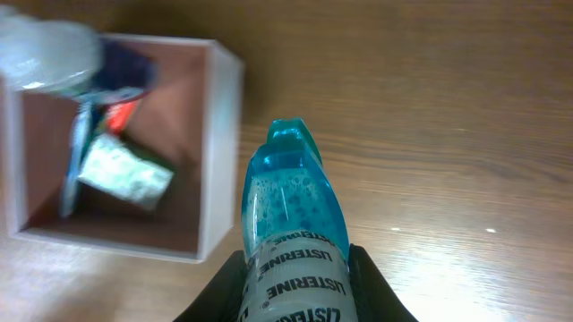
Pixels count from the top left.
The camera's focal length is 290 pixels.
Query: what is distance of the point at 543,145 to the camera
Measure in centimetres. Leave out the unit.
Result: 29.5
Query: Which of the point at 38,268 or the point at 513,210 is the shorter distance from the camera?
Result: point at 513,210
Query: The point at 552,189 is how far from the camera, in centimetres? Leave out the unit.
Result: 30.0
